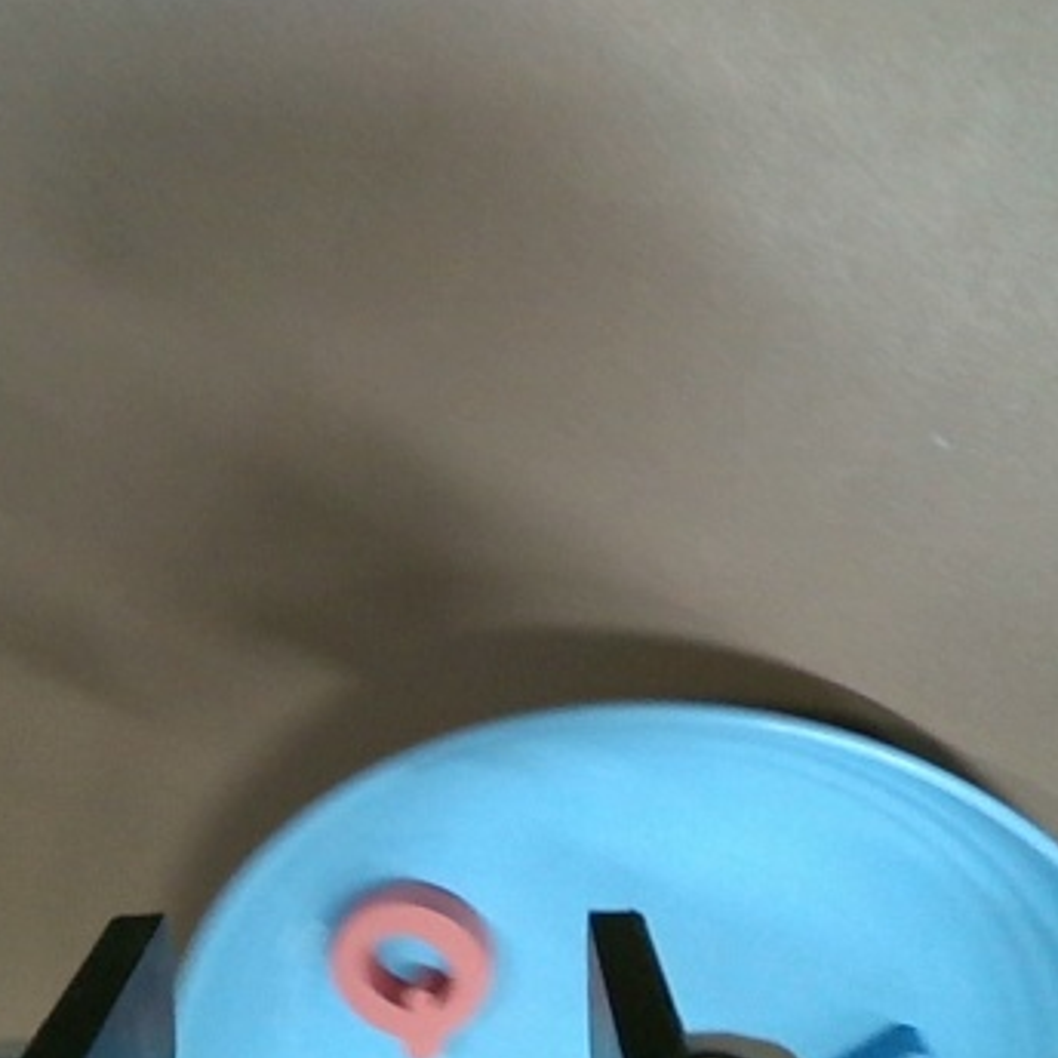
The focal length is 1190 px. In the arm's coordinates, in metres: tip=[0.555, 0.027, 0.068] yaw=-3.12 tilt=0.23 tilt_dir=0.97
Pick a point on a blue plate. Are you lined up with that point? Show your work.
Blue plate: at (1004, 958)
Spot straight below the gripper: (439, 748)
Error right in the picture ≈ 0.107 m
Error up in the picture ≈ -0.042 m
Picture right, in the arm's axes = (cos(yaw), sin(yaw)) = (cos(-3.12), sin(-3.12)) = (-1.000, -0.022)
Picture up, in the arm's axes = (-sin(yaw), cos(yaw)) = (0.022, -1.000)
Move = error right × picture right + error up × picture up = 0.107 × (-1.000, -0.022) + (-0.042) × (0.022, -1.000) = (-0.108, 0.040) m
Target = tip + move = (0.555, 0.027) + (-0.108, 0.040) = (0.447, 0.067) m
Length of the move = √((-0.108)² + 0.040²) = 0.115 m
Lined up (within 0.02 m)? 0.115 ≥ 0.02, so no
